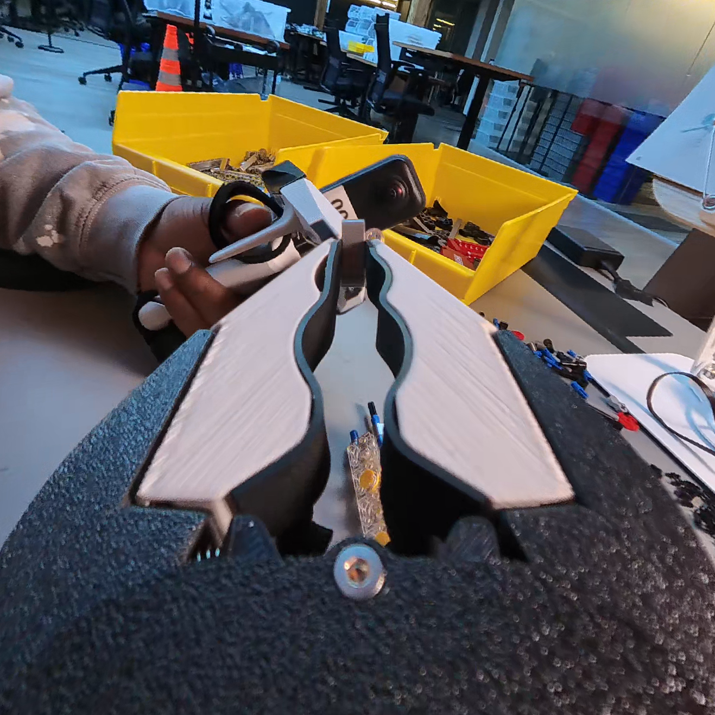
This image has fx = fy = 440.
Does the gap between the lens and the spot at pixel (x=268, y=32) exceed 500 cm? no
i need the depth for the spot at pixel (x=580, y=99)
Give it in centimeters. 446.7 cm
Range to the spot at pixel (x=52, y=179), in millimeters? 286 mm
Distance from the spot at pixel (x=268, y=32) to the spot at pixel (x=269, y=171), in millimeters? 2871 mm
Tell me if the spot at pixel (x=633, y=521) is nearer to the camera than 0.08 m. yes
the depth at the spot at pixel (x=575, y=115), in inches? 181.1 in
